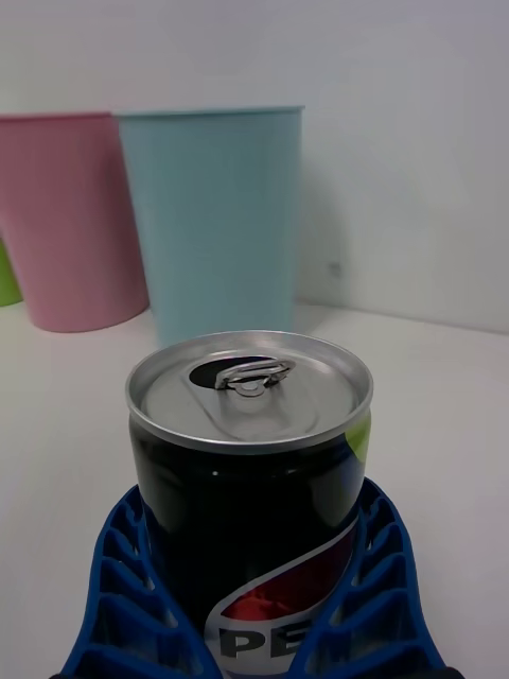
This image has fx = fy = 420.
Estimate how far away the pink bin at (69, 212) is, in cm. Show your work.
True size: about 21.7 cm
Opposite edges: (48, 116), (85, 331)
Size in the image = sqrt((85 - 48)^2 + (331 - 116)^2) = 218 px
Distance from the camera = focal length * true size / size in the image = 420 * 21.7 / 218 = 41.8 cm
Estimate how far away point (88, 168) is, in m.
0.406
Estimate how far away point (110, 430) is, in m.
0.330
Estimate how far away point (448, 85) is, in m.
0.375
